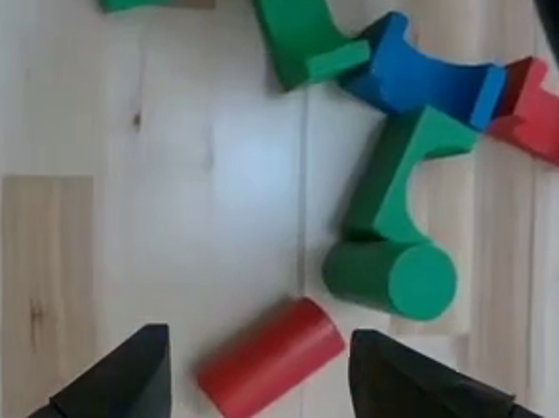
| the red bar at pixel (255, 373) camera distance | 25.3 cm. |
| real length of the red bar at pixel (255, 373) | 5.9 cm. |
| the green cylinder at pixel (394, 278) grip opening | 2.7 cm. |
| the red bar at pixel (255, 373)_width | 2.7 cm. |
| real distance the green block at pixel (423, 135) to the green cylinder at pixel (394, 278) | 7.2 cm. |
